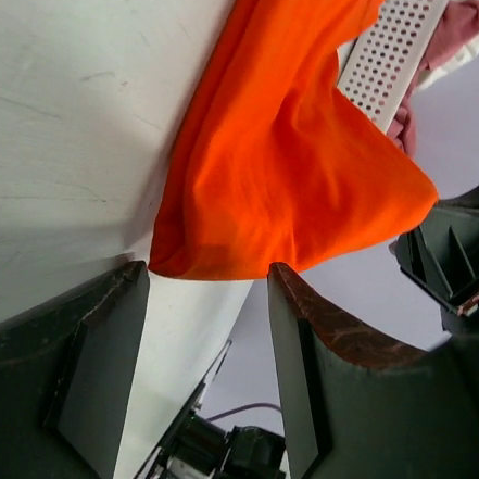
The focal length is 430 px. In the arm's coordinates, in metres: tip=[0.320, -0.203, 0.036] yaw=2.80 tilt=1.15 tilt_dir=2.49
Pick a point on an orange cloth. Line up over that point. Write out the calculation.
Orange cloth: pixel (285, 175)
Spot straight below the gripper: (204, 270)
Error right in the picture ~ 0.066 m
Error up in the picture ~ -0.034 m (measured in the arm's xy plane; from this camera angle, the point appears above the landing spot)
Picture right, in the arm's axes = (cos(yaw), sin(yaw)) = (cos(2.80), sin(2.80)) = (-0.942, 0.335)
Picture up, in the arm's axes = (-sin(yaw), cos(yaw)) = (-0.335, -0.942)
Move = error right * picture right + error up * picture up = 0.066 * (-0.942, 0.335) + (-0.034) * (-0.335, -0.942) = (-0.051, 0.054) m
New position = tip + move = (0.320, -0.203) + (-0.051, 0.054) = (0.269, -0.149) m
Distance to move = sqrt((-0.051)**2 + 0.054**2) = 0.074 m
Lined up to begin with (within 0.02 m)? 0.074 >= 0.02, so no
